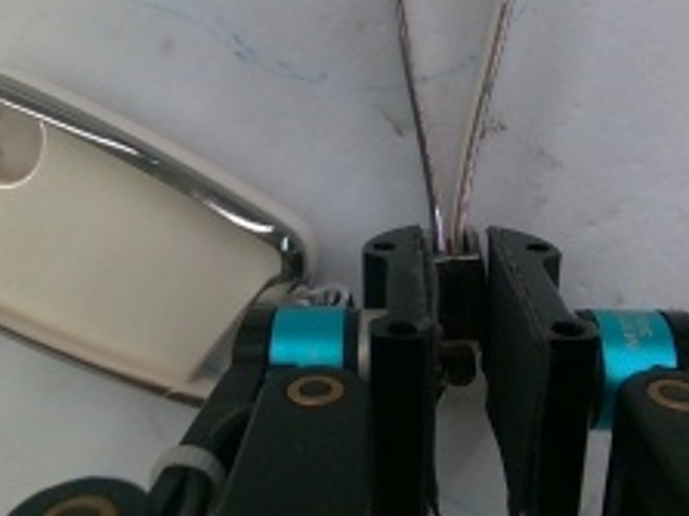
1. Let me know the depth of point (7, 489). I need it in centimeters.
13.4 centimeters
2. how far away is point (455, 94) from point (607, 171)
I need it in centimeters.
2.8 centimeters
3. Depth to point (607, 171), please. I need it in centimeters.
10.7 centimeters
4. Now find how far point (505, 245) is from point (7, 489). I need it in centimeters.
10.8 centimeters
